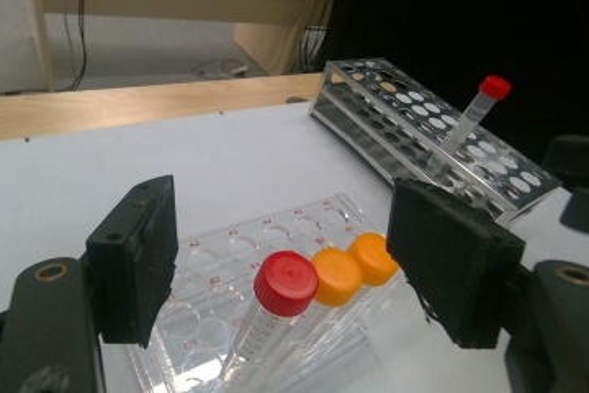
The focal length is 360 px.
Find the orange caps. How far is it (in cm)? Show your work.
Location: (354, 266)
Edge pixels: (334, 248), (341, 305)
Size in pixels = √((341 − 334)² + (305 − 248)²) = 57 px
True size ≈ 2.2 cm
Depth = focal length × true size / size in pixels = 360 × 2.2 / 57 = 13.9 cm
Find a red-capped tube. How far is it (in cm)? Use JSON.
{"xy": [285, 284], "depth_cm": 11.8}
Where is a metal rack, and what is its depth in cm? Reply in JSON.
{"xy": [424, 115], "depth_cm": 36.4}
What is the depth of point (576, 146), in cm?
21.2
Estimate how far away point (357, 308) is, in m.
0.185
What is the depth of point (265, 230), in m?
0.213
